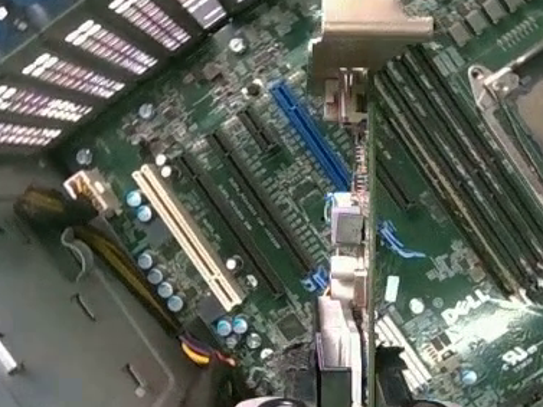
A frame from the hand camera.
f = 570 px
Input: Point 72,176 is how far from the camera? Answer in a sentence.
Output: The depth of point 72,176 is 309mm.
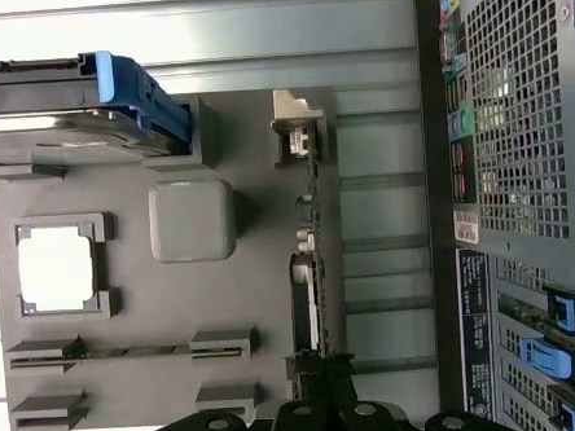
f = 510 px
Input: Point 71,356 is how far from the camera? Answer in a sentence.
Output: The depth of point 71,356 is 303mm.
